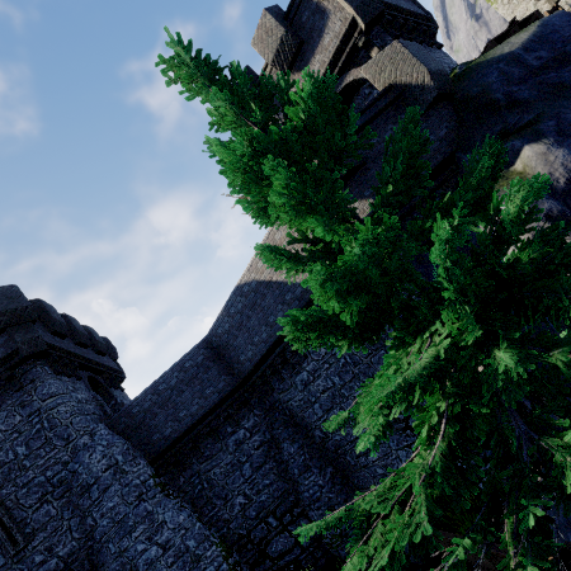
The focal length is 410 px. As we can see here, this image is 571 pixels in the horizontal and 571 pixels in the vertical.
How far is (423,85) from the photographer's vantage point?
1049 cm

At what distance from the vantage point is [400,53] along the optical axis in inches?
418

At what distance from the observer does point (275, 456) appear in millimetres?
17490

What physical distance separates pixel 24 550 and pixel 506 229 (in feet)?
61.8

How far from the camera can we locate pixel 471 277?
3.94 meters

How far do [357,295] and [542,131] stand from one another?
23.1 feet

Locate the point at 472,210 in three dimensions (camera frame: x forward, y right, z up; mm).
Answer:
(4900, 2352, 940)

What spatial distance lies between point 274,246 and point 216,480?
14.6 m

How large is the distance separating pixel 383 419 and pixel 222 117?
5583mm

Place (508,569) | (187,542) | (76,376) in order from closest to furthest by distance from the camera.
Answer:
(508,569) → (187,542) → (76,376)

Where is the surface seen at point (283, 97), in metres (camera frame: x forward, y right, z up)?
(6.44, 0.01, 2.92)

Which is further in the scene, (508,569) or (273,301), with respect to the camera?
(273,301)

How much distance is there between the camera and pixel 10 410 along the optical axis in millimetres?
16585

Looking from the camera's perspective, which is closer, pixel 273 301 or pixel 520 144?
pixel 520 144

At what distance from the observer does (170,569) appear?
14118 mm

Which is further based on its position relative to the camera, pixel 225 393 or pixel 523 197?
pixel 225 393

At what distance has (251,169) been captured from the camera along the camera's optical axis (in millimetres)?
6007

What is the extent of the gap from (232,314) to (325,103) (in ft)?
37.9

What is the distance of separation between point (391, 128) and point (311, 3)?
21.9 feet

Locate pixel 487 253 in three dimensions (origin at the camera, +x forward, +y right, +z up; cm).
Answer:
(409, 213, 34)

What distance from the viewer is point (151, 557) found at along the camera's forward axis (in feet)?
46.8

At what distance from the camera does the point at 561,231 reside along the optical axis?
5.75 metres

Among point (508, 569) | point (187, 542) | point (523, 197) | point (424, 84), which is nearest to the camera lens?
point (523, 197)
